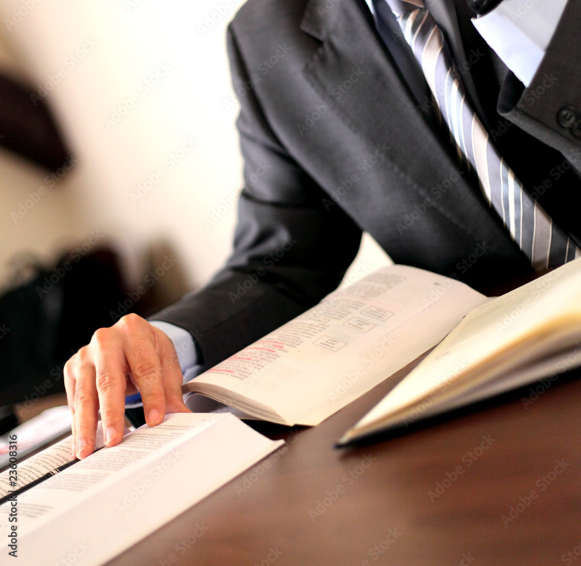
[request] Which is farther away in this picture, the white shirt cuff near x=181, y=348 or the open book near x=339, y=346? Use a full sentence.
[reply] Of the two, the white shirt cuff near x=181, y=348 and the open book near x=339, y=346, the farther is the white shirt cuff.
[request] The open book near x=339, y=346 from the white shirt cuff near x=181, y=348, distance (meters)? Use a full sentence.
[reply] The estimated distance from the white shirt cuff near x=181, y=348 to the open book near x=339, y=346 is 0.20 meters.
